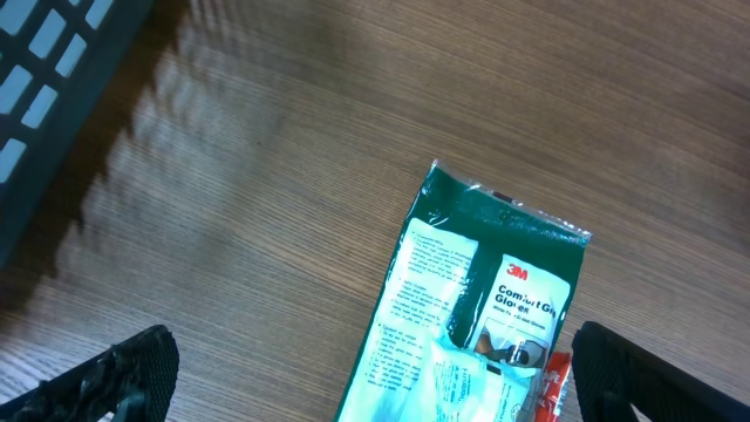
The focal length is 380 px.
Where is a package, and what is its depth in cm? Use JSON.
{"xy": [488, 258], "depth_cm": 27.2}
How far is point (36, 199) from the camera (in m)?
0.263
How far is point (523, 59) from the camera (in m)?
0.319
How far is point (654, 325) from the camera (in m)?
0.289
